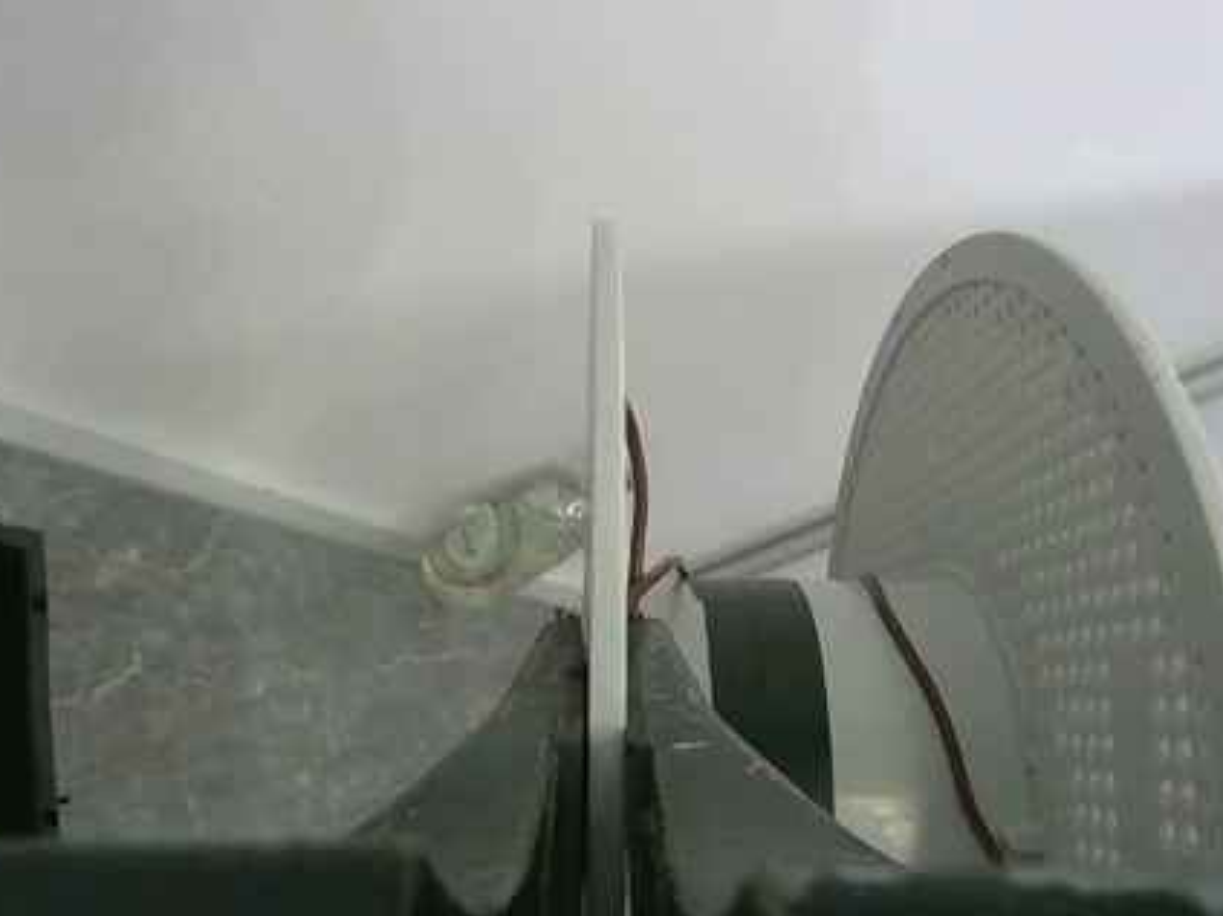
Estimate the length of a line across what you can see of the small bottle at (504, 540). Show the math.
Real size ≈ 6.3 cm
Edge pixels: (485, 501), (525, 581)
Size in the image = √((525 − 485)² + (581 − 501)²) = 89 px
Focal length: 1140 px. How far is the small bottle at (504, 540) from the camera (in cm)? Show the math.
Depth = focal length × real size ÷ size in the image = 1140 × 6.3 ÷ 89 = 80.7 cm
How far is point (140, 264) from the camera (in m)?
0.53
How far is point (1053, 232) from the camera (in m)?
0.65
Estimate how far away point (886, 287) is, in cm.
67.2
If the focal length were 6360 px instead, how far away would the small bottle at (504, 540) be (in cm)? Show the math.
Depth = focal length × real size ÷ size in the image = 6360 × 6.3 ÷ 89 = 450.2 cm
